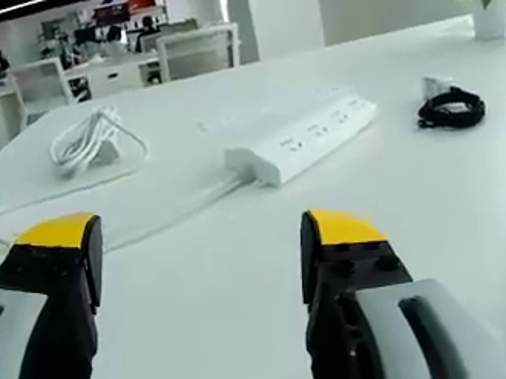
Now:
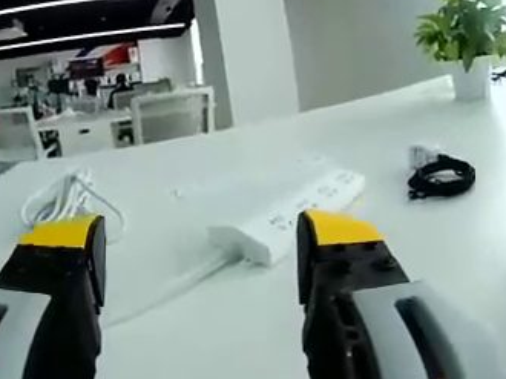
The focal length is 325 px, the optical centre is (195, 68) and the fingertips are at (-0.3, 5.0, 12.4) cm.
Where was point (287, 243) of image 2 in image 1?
[297, 165]
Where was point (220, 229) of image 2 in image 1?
[235, 151]
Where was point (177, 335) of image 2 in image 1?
[188, 251]
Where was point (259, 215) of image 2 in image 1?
[272, 138]
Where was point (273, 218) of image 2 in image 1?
[284, 141]
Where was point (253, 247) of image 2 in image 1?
[265, 168]
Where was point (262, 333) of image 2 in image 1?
[270, 255]
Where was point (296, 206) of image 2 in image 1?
[307, 129]
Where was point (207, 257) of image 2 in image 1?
[222, 178]
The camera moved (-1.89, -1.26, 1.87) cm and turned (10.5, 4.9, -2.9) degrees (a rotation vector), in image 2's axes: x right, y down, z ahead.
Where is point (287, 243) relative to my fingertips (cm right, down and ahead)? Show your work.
Same point in image 1: (297, 165)
Lens distortion: too large to triangulate
Depth: about 27.1 cm
Right of the camera: about 8.8 cm
Down from the camera: about 16.8 cm
From the fingertips = (right, down, depth) - fingertips = (8.8, 16.8, 27.1) - (-0.3, 5.0, 12.4) = (9.1, 11.8, 14.7) cm
Is that point where the fingertips would close? no
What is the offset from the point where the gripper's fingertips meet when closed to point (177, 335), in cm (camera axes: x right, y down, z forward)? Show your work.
Same point in image 1: (188, 251)
Lens distortion: too large to triangulate
Depth: about 17.9 cm
Right of the camera: about -1.4 cm
Down from the camera: about 19.6 cm
From the fingertips = (right, down, depth) - fingertips = (-1.4, 19.6, 17.9) - (-0.3, 5.0, 12.4) = (-1.1, 14.6, 5.5) cm
Is that point where the fingertips would close? no
